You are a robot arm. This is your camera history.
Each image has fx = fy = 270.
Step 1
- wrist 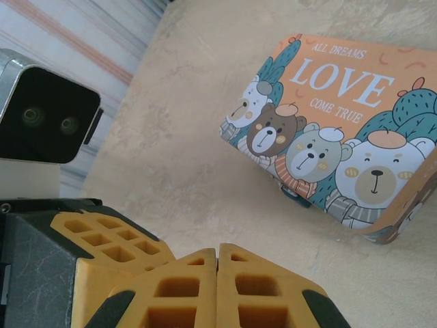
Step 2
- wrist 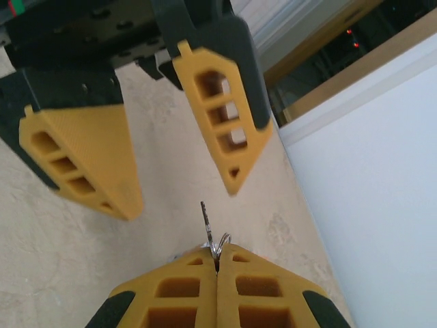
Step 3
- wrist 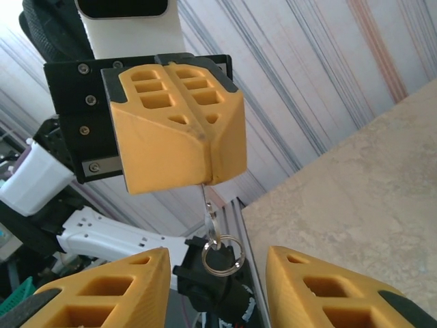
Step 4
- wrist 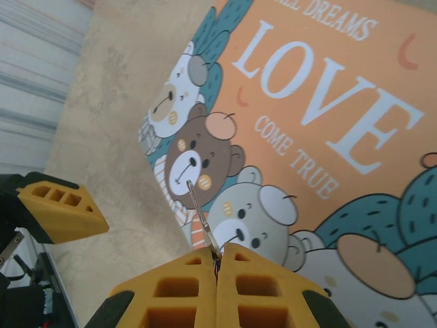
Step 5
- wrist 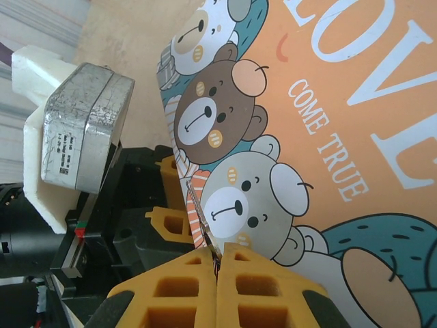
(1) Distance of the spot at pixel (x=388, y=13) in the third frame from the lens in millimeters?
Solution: From where the picture was taken, the spot at pixel (x=388, y=13) in the third frame is about 575 millimetres away.
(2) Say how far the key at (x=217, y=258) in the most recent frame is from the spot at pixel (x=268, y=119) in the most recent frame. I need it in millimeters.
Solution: Measured point to point, the key at (x=217, y=258) in the most recent frame and the spot at pixel (x=268, y=119) in the most recent frame are 54 millimetres apart.
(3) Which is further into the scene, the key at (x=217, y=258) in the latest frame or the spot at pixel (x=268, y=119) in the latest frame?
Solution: Comparing the key at (x=217, y=258) in the latest frame with the spot at pixel (x=268, y=119) in the latest frame, the object at greater depth is the spot at pixel (x=268, y=119) in the latest frame.
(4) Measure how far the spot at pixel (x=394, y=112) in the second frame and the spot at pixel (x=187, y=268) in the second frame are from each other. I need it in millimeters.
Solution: Going straight from the spot at pixel (x=394, y=112) in the second frame to the spot at pixel (x=187, y=268) in the second frame covers 700 millimetres.
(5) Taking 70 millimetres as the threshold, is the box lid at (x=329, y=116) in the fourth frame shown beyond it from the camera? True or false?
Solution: true
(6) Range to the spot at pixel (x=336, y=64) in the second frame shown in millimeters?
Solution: The scene depth at the spot at pixel (x=336, y=64) in the second frame shown is 3710 millimetres.
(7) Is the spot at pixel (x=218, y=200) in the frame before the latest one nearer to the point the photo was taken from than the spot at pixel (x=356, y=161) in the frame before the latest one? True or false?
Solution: false
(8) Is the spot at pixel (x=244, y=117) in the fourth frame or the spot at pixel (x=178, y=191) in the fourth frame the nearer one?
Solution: Between the spot at pixel (x=244, y=117) in the fourth frame and the spot at pixel (x=178, y=191) in the fourth frame, the one closer to the camera is the spot at pixel (x=244, y=117) in the fourth frame.
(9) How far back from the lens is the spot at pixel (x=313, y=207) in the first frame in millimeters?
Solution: The spot at pixel (x=313, y=207) in the first frame has a depth from the camera of 263 millimetres.
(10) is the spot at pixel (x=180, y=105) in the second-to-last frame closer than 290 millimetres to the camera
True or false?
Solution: true
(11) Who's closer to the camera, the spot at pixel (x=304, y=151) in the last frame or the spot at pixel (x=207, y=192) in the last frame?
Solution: Looking at the spot at pixel (x=304, y=151) in the last frame and the spot at pixel (x=207, y=192) in the last frame, the camera sits closer to the spot at pixel (x=304, y=151) in the last frame.
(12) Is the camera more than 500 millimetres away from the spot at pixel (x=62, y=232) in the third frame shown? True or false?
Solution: false
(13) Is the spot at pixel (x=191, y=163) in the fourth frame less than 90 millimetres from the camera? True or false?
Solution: false
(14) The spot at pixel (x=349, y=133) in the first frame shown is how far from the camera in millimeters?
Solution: The spot at pixel (x=349, y=133) in the first frame shown lies at roughly 192 millimetres from the camera.
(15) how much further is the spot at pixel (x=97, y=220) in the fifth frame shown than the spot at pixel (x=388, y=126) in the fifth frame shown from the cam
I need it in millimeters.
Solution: Subtracting the depth of the spot at pixel (x=388, y=126) in the fifth frame shown from that of the spot at pixel (x=97, y=220) in the fifth frame shown gives 51 millimetres.
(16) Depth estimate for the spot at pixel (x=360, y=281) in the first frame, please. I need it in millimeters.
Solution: Seen from the camera, the spot at pixel (x=360, y=281) in the first frame lies at a depth of 215 millimetres.
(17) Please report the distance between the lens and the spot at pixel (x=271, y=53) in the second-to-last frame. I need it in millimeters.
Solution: The spot at pixel (x=271, y=53) in the second-to-last frame is at a depth of 120 millimetres.
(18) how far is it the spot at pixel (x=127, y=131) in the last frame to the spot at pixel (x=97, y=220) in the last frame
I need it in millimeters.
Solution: Measured point to point, the spot at pixel (x=127, y=131) in the last frame and the spot at pixel (x=97, y=220) in the last frame are 219 millimetres apart.
